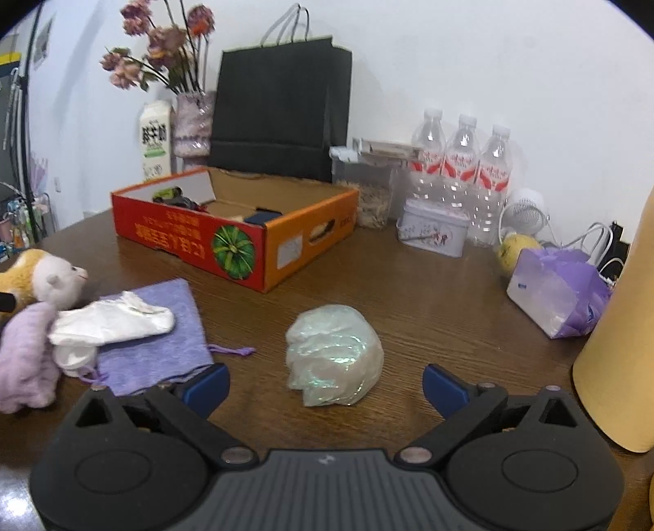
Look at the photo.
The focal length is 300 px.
How far is the red cardboard box seen at (195, 236) from where the picture was taken?
30.0 cm.

Which is nearer in depth, the purple pouch seen at (159, 339) or the purple tissue pack seen at (559, 290)?
The purple pouch.

How far is the tin seen at (433, 231) from where the picture was taken?
42.3 cm.

Checking: how far is the white sock seen at (119, 320) from my camera right now?
20.0 cm.

Depth estimate for the spot at pixel (391, 414), please.
18.5 cm.

Estimate depth: the spot at pixel (275, 342).
23.6 cm.

Guess how far the spot at pixel (460, 289) is from the lens.
34.0 cm.

